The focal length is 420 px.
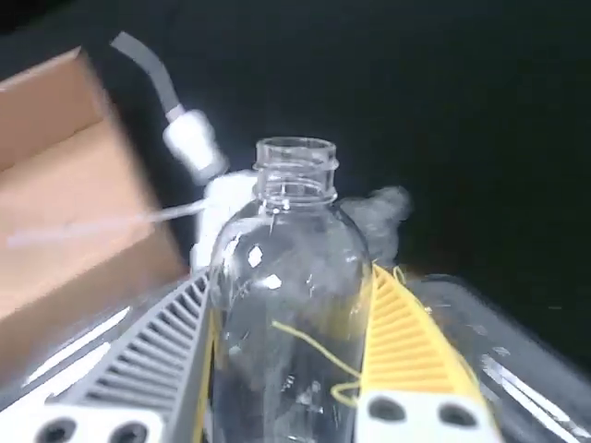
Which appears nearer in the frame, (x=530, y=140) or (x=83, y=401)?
(x=83, y=401)

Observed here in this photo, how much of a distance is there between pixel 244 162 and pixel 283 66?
0.130 meters

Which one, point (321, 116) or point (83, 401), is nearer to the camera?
point (83, 401)

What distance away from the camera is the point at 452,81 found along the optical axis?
1.092 feet

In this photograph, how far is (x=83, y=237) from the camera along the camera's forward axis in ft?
1.140

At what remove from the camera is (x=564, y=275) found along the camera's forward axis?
0.222m

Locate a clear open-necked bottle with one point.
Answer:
(291, 268)

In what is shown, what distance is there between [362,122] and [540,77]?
0.433 ft

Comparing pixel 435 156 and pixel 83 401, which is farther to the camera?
pixel 435 156

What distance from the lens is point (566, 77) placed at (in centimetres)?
29.9

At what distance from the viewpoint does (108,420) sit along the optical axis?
0.072 m

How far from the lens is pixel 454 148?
0.294 meters

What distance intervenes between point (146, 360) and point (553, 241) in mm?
227

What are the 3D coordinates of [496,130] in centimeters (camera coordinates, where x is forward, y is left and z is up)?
(29.1, -13.9, 6.4)

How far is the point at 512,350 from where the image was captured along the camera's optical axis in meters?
0.194

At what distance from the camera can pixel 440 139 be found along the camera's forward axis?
0.303m

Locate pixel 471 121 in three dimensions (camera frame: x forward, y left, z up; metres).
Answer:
(0.303, -0.127, 0.074)

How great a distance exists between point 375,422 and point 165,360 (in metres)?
0.047

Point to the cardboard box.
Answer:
(55, 185)
